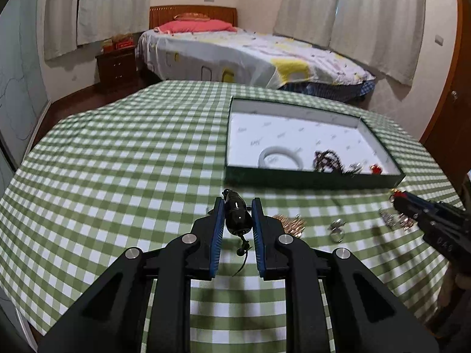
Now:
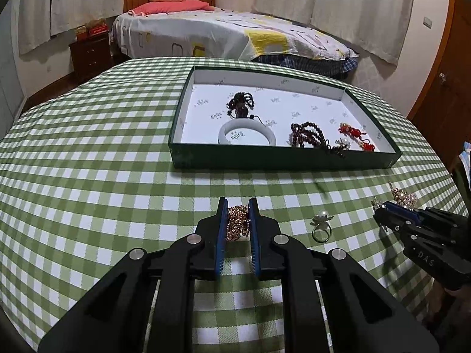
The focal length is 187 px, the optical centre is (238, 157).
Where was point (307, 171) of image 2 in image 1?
[327, 190]
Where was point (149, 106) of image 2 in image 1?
[195, 129]
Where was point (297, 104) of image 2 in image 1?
[319, 133]
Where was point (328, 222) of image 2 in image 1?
[340, 228]
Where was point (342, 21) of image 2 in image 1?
[359, 44]
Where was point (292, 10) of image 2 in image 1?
[311, 33]
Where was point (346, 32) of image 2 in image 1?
[363, 54]
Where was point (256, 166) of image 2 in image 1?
[289, 184]
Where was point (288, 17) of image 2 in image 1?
[308, 40]
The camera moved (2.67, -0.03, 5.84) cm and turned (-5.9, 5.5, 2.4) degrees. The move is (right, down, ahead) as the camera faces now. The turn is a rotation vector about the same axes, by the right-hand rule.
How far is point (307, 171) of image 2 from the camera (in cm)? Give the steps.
Same point in image 1: (327, 190)
Lens distortion: too large to triangulate
Depth by eye: about 20.5 cm
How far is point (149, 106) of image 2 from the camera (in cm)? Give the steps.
Same point in image 1: (195, 129)
Lens distortion: too large to triangulate
Depth by eye: about 25.7 cm
